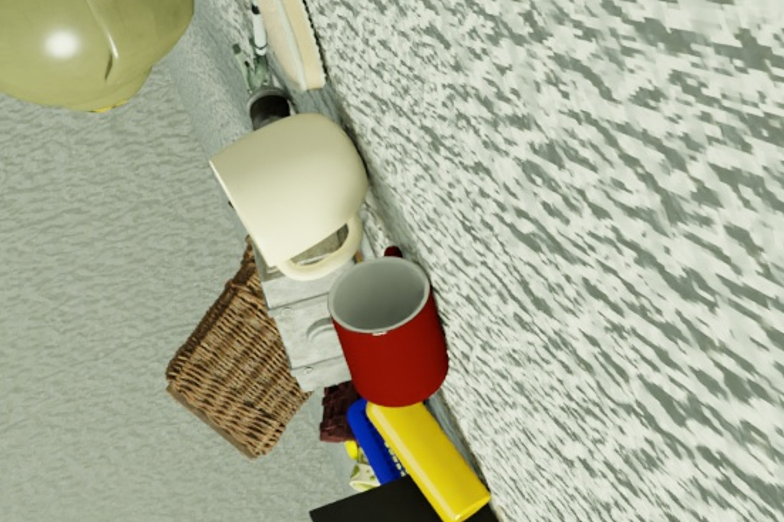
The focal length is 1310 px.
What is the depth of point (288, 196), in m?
0.927
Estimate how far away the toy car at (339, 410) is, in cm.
136.6
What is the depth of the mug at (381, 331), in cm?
94.5
